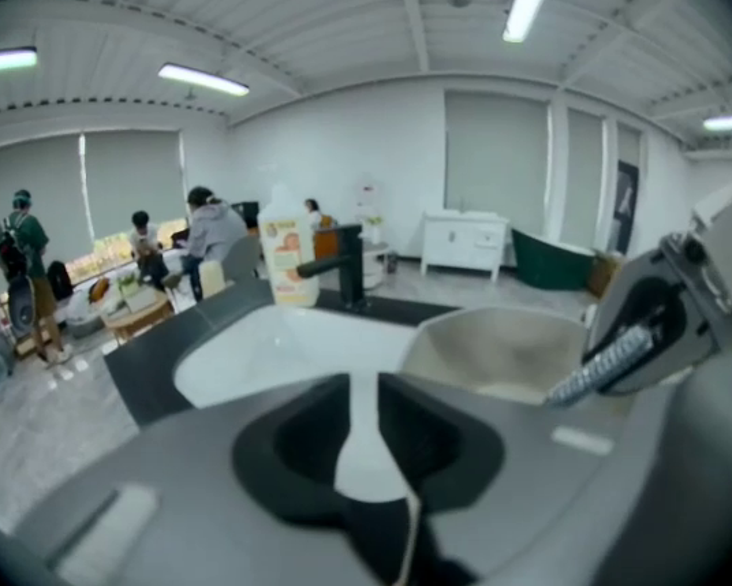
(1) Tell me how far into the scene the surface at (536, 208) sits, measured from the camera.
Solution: Estimated at 2.247 meters.
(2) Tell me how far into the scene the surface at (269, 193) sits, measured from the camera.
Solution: Estimated at 3.129 meters.
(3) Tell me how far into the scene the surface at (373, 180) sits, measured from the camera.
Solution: Estimated at 2.651 meters.
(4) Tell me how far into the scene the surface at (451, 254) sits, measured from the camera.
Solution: Estimated at 2.392 meters.
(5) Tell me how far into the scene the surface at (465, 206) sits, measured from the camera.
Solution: Estimated at 2.522 meters.
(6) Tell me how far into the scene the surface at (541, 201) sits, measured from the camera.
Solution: Estimated at 2.185 meters.
